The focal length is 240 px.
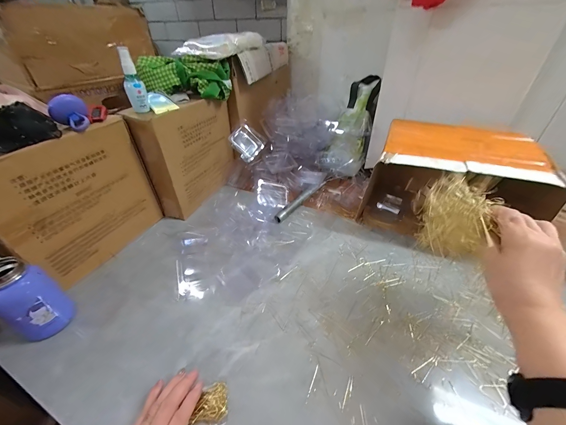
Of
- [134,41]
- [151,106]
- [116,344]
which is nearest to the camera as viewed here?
[116,344]

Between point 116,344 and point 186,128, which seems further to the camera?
point 186,128

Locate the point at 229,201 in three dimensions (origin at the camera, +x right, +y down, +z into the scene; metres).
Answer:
(-0.156, -0.031, 0.714)

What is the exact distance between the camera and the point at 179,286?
1.623ft

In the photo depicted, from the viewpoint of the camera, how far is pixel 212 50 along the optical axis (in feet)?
2.046

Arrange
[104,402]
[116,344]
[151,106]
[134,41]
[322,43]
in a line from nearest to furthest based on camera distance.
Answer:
[104,402] < [116,344] < [151,106] < [134,41] < [322,43]

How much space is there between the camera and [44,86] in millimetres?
595

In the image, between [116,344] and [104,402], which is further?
[116,344]

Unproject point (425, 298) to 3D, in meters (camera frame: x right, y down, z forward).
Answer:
(0.277, 0.166, 0.476)

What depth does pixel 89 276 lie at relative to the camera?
53.1cm

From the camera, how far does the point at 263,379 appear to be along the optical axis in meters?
0.367

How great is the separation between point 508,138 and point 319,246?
51.7cm

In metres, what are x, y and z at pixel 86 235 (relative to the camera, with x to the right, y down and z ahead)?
(-0.414, 0.049, 0.515)

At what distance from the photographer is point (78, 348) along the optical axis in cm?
41.4

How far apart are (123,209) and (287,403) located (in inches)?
20.87

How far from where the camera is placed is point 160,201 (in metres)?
0.655

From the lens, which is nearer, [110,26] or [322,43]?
[110,26]

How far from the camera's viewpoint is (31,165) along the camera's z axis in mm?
402

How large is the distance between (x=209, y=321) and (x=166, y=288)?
0.394ft

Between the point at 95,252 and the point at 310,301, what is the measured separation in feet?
1.567

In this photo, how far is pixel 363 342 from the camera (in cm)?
40.9

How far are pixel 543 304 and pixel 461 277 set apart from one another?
1.003ft

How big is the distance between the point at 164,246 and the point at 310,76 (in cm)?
78.1
